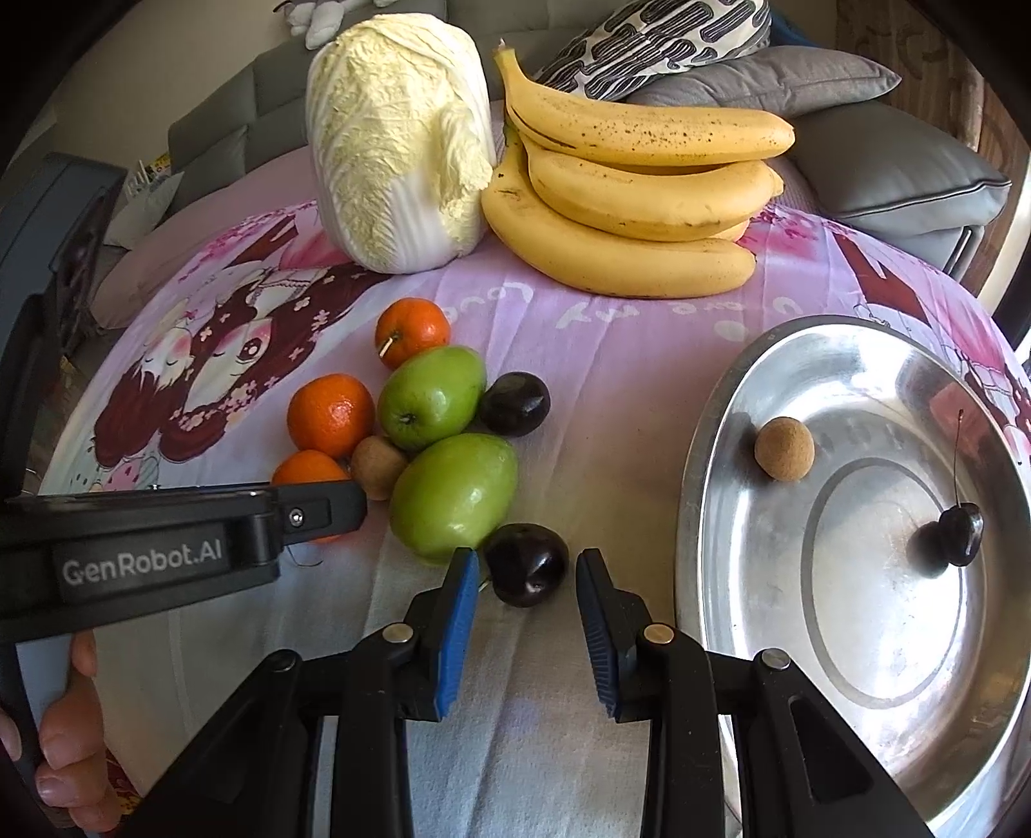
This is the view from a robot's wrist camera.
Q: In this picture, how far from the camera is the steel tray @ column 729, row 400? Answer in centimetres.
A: 12.3
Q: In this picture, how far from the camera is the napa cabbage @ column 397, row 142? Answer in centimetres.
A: 13.9
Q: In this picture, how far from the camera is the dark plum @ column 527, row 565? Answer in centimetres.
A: 12.0
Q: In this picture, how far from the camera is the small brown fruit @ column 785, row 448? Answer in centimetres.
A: 12.5
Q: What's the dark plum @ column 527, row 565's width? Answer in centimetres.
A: 2.7
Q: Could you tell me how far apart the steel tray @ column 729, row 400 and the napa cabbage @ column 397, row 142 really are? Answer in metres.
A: 0.185
